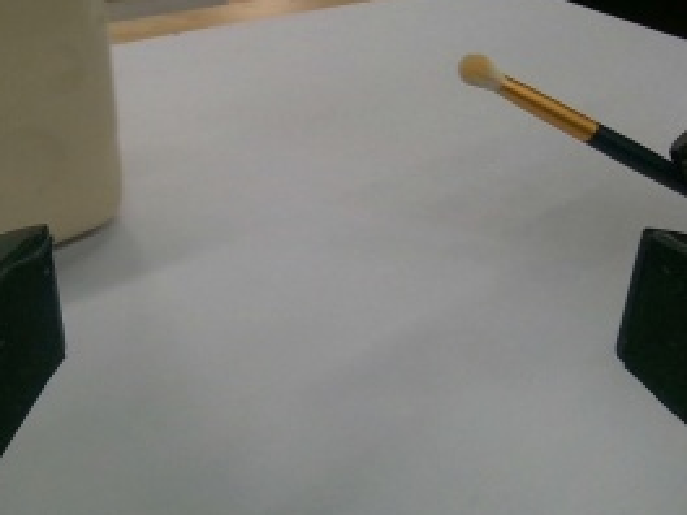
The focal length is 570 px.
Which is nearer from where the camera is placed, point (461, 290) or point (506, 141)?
point (461, 290)

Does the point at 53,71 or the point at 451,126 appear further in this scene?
the point at 451,126

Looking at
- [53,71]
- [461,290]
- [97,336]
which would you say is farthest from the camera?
[461,290]

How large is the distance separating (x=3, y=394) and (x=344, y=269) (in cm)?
17.5

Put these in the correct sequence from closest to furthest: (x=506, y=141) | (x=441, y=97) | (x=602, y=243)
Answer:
(x=602, y=243) < (x=506, y=141) < (x=441, y=97)

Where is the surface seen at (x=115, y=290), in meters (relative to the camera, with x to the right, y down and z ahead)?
(-0.088, 0.013, 0.211)

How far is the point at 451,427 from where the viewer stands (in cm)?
19.0

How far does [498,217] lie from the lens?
285mm

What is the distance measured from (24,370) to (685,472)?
198 mm

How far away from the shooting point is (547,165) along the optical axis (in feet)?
1.082

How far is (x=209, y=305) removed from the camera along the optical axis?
0.698 feet

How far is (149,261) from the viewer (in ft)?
0.740

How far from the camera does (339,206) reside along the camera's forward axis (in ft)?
0.896

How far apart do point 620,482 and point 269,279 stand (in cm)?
13.7

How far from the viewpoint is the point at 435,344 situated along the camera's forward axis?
21.6cm

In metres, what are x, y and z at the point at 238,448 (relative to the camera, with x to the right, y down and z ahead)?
(-0.032, 0.058, 0.172)

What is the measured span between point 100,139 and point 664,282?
0.601 feet

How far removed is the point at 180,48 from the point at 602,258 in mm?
305

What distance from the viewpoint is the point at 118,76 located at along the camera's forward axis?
349 mm

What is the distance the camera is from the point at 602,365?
0.221 meters

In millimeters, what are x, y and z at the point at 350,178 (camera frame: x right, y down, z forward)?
(3, -41, 293)

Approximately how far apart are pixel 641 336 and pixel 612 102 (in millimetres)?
360

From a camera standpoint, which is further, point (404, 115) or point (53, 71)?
point (404, 115)
